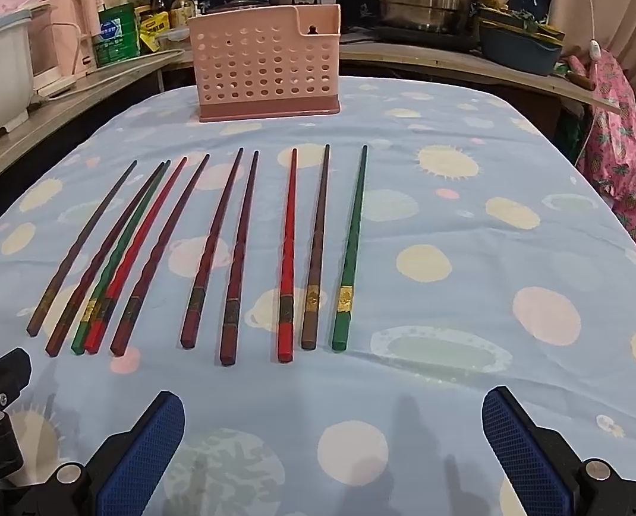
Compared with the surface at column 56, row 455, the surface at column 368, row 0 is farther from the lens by 952 millimeters.
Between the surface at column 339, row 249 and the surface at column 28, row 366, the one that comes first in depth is the surface at column 28, row 366.
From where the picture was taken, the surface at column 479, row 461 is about 128 millimeters away.
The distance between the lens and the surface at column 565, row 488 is 54 millimeters.
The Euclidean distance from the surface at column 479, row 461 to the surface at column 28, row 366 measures 214 millimeters.
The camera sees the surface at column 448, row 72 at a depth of 696 millimeters.
